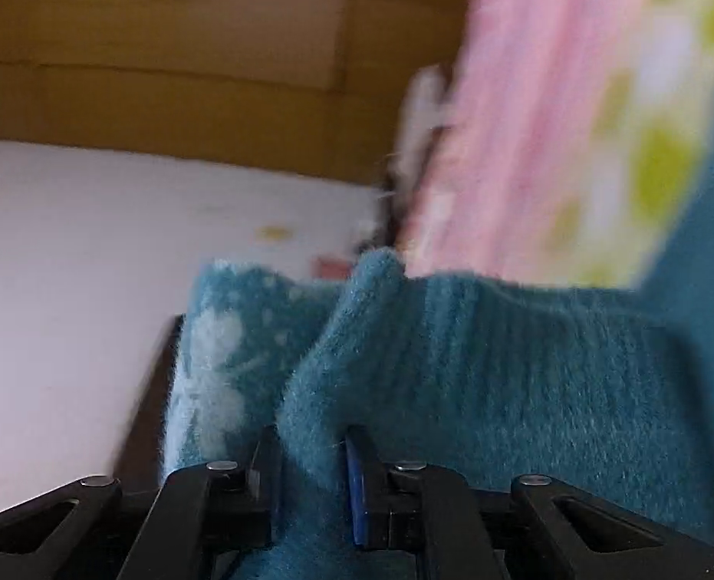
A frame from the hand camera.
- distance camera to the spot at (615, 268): 0.3m
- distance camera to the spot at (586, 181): 0.4m
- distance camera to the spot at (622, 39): 0.3m
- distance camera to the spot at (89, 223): 2.0m
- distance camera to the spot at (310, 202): 2.3m
